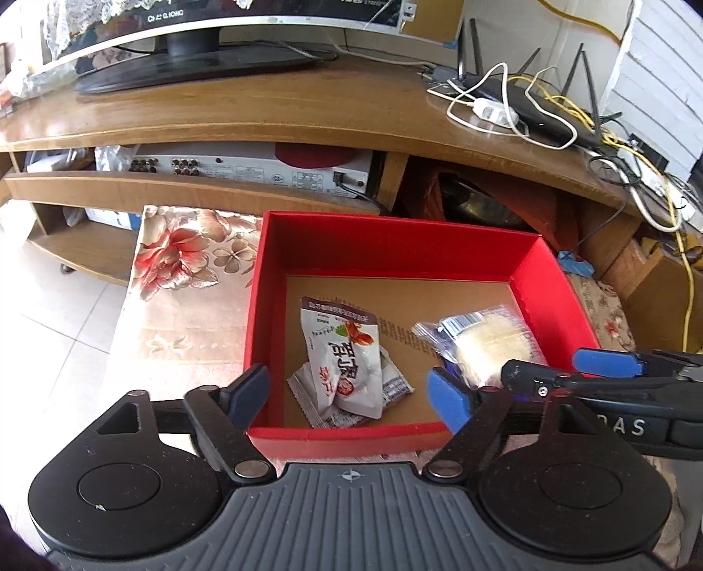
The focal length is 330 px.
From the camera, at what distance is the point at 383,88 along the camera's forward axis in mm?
372

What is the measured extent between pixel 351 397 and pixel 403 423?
5.5 cm

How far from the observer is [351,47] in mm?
534

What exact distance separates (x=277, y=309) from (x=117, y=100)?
392 millimetres

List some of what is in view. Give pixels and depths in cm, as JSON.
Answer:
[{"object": "date packets", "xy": [347, 365], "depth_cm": 22.3}]

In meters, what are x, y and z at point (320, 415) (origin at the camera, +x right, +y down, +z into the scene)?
(-0.021, 0.082, 0.217)

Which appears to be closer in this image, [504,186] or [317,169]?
[317,169]

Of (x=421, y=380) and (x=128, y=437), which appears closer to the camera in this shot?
(x=128, y=437)

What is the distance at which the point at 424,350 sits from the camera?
0.916 ft

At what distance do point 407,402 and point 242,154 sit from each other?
0.311 meters

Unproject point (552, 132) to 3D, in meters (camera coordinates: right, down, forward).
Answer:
(0.279, -0.227, 0.350)

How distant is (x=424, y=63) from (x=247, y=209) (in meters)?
0.509

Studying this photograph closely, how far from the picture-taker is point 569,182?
0.955 feet

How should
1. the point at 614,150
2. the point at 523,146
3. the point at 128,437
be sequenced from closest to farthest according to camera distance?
the point at 128,437, the point at 523,146, the point at 614,150

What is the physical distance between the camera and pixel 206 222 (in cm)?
33.5

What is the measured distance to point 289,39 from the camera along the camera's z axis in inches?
20.43

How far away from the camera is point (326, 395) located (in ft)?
0.665

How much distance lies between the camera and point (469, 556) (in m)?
0.037
